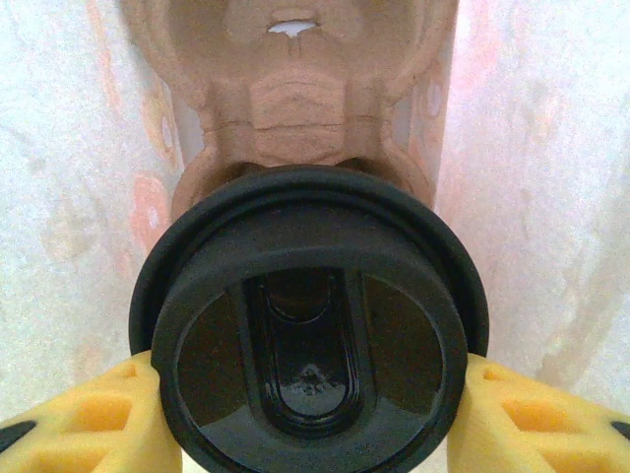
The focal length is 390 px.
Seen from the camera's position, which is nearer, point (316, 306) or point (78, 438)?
point (78, 438)

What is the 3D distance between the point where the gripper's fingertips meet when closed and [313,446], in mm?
15

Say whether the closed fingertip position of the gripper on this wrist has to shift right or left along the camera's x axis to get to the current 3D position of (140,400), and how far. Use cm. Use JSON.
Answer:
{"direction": "left", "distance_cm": 3.4}

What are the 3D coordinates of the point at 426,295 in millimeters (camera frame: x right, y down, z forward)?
(21, 12, 74)

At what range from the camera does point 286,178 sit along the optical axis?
0.083m

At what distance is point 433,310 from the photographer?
0.075m

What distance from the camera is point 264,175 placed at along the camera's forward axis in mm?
83

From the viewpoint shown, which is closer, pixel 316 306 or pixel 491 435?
pixel 491 435

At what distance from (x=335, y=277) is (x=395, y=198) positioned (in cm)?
2.2

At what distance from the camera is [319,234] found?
2.91 inches

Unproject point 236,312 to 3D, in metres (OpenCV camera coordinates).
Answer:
(-0.016, 0.016, 0.076)

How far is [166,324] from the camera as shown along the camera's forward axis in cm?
7.3

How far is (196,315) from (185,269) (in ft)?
0.036

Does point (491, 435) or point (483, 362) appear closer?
point (491, 435)

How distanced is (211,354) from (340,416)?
0.104 ft

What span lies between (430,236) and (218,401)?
59 millimetres

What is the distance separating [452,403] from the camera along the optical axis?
0.225ft

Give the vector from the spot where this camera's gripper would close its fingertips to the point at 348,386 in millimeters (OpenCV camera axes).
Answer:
(6, -1, -8)

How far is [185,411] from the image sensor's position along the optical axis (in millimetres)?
67

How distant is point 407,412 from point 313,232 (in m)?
0.045

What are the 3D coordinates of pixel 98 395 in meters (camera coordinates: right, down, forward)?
(-0.040, 0.030, 0.069)

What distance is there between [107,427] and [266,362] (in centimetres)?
3.1

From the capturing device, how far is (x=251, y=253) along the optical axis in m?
0.070

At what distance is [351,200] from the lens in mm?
85
